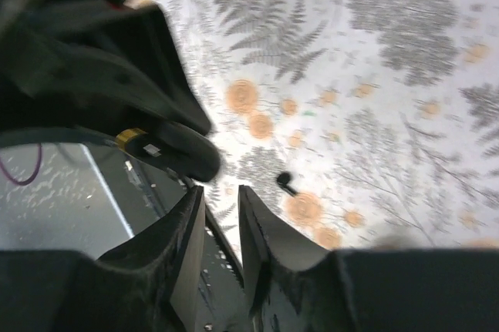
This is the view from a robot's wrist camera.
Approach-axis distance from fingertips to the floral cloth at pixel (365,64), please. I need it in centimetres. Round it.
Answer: 20 cm
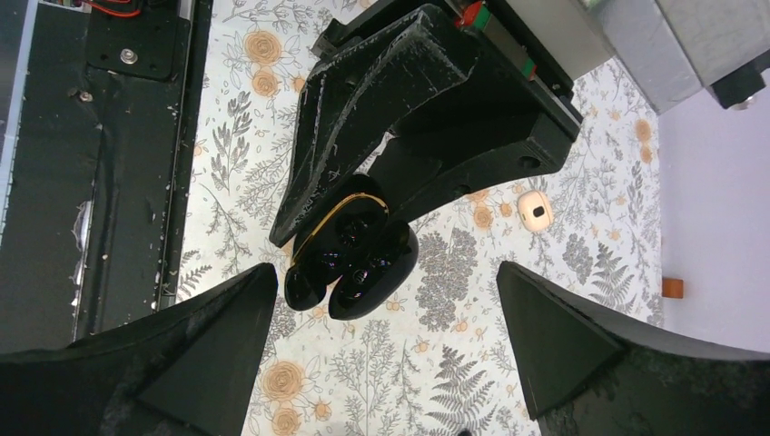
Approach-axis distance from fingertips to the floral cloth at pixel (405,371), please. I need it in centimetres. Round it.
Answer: 8 cm
